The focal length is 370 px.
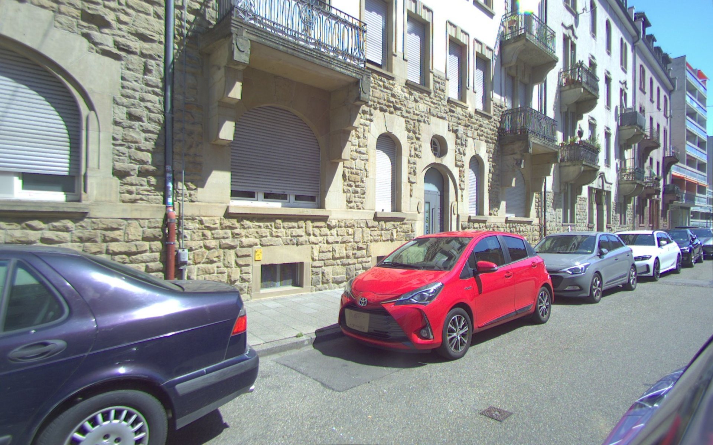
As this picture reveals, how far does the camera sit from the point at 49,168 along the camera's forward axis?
5.31 m

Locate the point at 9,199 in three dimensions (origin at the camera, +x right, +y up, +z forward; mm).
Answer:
(-4420, 234, 4753)

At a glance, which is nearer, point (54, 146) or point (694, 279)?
point (54, 146)

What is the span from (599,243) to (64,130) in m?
10.3

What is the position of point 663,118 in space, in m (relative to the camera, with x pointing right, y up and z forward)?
(28.67, 8.87, 33.90)

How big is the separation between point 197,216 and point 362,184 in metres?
4.02

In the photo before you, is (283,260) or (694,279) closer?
(283,260)

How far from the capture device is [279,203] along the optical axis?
7.80 m

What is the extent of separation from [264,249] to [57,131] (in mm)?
3638

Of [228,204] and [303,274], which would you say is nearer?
[228,204]

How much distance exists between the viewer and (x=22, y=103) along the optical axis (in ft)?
16.6

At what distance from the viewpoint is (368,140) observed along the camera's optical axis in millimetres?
9153

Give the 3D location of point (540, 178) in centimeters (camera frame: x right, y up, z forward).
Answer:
(785, 161, 1531)

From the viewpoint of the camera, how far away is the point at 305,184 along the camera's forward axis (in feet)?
26.9

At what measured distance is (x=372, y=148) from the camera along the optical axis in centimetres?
925

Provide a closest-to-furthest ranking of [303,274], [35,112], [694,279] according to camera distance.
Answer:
[35,112] → [303,274] → [694,279]

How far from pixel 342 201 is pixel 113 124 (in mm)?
4663

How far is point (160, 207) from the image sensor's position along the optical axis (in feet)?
19.7

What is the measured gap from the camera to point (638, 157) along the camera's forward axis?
89.9ft

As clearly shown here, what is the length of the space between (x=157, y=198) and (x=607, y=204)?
25.0m

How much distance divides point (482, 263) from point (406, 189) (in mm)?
5526

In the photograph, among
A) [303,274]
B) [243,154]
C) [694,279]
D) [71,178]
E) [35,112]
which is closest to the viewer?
[35,112]

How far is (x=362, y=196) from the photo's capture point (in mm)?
8999
